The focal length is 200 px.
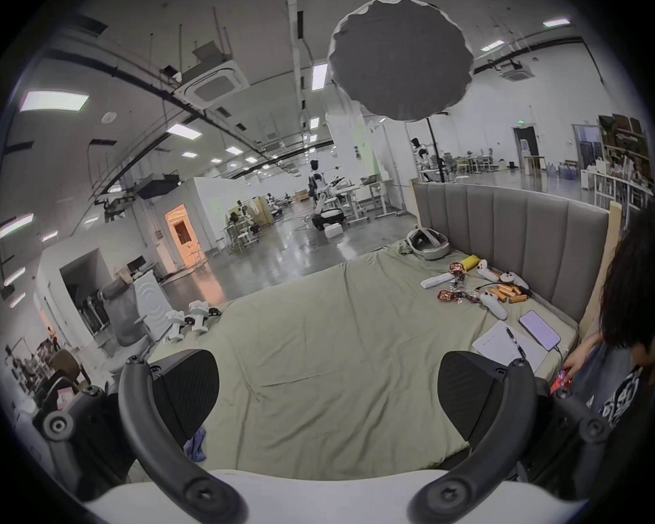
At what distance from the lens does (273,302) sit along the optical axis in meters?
1.094

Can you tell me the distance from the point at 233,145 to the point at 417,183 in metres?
7.725

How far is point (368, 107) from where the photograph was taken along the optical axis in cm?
100.6

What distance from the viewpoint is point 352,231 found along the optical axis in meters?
3.699

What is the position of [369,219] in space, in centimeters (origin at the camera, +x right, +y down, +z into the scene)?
(90.4, -91.8, 419.6)

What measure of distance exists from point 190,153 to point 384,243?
785.0cm

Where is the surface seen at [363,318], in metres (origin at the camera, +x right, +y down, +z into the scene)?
(0.139, 0.220, 0.746)

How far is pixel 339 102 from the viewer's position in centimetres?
500.7

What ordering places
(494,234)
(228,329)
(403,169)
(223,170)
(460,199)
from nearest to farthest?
(494,234), (460,199), (228,329), (403,169), (223,170)

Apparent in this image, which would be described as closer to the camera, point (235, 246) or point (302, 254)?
point (302, 254)

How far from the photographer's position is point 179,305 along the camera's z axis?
10.252 ft

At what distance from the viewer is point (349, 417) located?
15.82 inches

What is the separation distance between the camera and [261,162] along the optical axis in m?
7.312

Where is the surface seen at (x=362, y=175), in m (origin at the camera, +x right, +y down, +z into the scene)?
(1.081, -2.702, 5.772)

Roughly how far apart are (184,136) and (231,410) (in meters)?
5.460

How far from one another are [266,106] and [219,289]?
22.896 feet

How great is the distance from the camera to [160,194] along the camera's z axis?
550.3cm

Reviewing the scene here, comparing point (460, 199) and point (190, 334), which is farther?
point (190, 334)

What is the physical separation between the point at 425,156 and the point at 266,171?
5.954 meters

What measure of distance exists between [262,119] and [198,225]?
16.413 feet

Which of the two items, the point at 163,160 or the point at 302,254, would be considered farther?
the point at 163,160

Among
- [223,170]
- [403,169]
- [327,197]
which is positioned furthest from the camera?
[223,170]

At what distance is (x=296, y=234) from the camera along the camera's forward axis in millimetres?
5035
